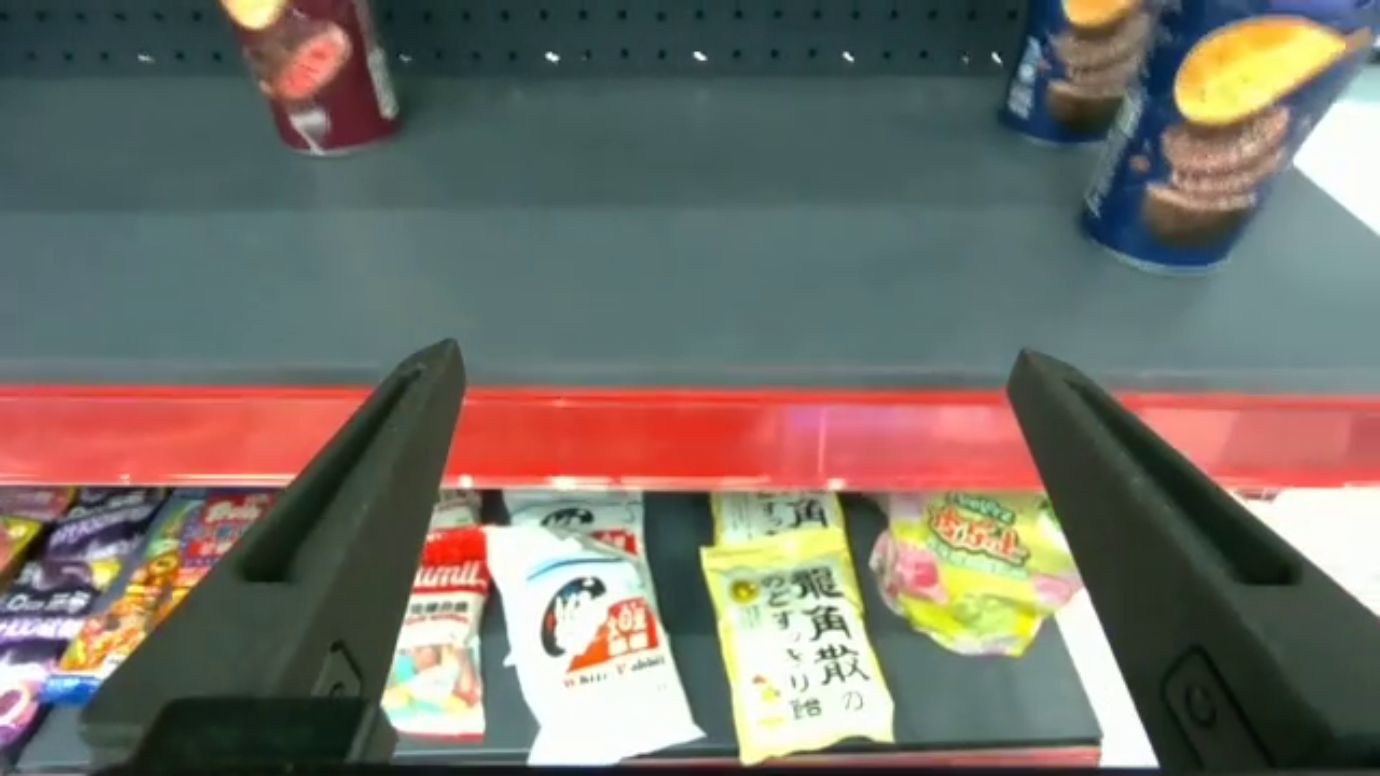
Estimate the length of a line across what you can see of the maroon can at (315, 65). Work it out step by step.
True size: about 5.5 cm
Edges: (256, 85), (377, 45)
Apparent size = sqrt((377 - 256)^2 + (85 - 45)^2) = 127 px
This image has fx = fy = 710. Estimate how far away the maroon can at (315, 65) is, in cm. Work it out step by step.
Distance = focal length * true size / apparent size = 710 * 5.5 / 127 = 30.7 cm
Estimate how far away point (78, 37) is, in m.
0.390
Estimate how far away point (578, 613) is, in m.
0.475
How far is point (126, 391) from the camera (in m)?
0.230
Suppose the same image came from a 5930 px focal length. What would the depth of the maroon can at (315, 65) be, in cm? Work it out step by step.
Distance = focal length * true size / apparent size = 5930 * 5.5 / 127 = 256.8 cm
